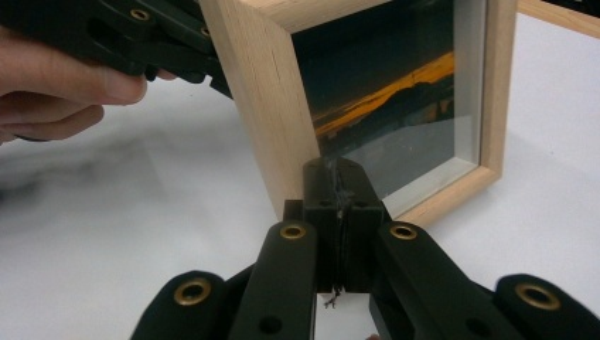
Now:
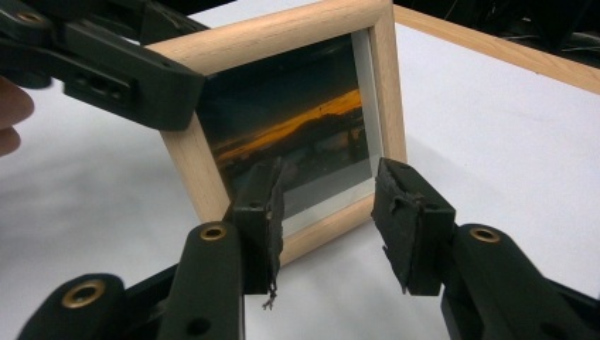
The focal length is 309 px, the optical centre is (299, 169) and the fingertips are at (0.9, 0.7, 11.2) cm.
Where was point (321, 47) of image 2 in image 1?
out of view
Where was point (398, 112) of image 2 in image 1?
[507, 77]
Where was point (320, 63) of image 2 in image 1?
[415, 18]
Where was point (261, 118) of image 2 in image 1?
[352, 87]
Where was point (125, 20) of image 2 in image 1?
out of view
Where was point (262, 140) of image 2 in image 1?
[352, 115]
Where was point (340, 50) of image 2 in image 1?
[440, 1]
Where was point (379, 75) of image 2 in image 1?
[495, 31]
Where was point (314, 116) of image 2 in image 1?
[407, 85]
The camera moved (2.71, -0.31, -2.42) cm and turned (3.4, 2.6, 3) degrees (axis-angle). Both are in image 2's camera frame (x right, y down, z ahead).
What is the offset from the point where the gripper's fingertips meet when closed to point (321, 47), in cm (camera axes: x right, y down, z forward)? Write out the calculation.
In image 1: out of view, so can't triangulate
Depth ≈ 14.0 cm
Right of the camera = (x − centre x) × depth ÷ focal length = (321 − 299) × 14.0 ÷ 309 = 1.0 cm
Down from the camera = (y − centre y) × depth ÷ focal length = (47 − 169) × 14.0 ÷ 309 = -5.5 cm
From the fingertips = (right, down, depth) − fingertips = (1.0, -5.5, 14.0) − (0.9, 0.7, 11.2) = (0.1, -6.2, 2.8) cm
Between the fingers? no
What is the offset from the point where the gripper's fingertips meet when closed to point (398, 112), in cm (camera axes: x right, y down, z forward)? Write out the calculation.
In image 1: (507, 77)
Lens distortion: small
Corrected for the turn = (507, 77) rotated by (-3.4, -2.6, -3) degrees = (480, 89)
Parallax in x = 480 − 398 = 82 px
Pixels from centre = 480 − 299 = 181 px
Depth = (focal length × move right − pixels from centre × move ahead) ÷ parallax = (309 × 2.71 − 181 × (-2.42)) ÷ 82 = (837.39 − (-438.02)) ÷ 82 = 1275.41 ÷ 82 = 15.6 cm
Right of the camera = (x − centre x) × depth ÷ focal length = (398 − 299) × 15.6 ÷ 309 = 5.0 cm
Down from the camera = (y − centre y) × depth ÷ focal length = (112 − 169) × 15.6 ÷ 309 = -2.9 cm
From the fingertips = (right, down, depth) − fingertips = (5.0, -2.9, 15.6) − (0.9, 0.7, 11.2) = (4.1, -3.6, 4.4) cm
Between the fingers? no
